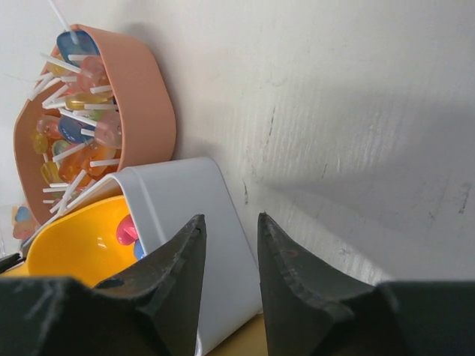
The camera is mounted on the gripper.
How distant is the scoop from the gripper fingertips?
~14.4 cm
